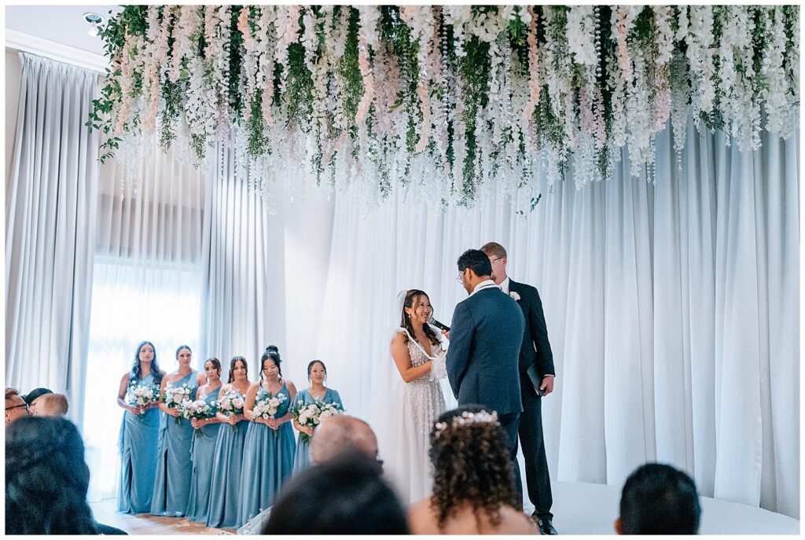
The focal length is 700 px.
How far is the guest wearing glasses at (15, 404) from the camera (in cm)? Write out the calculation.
Edge pixels: (8, 387), (7, 427)
Actual span ≈ 20.0 cm
Apparent span = √((8 - 7)² + (427 - 387)²) = 40 px
Distance from the camera = focal length · actual span / apparent span = 700 · 20.0 / 40 = 350.0 cm
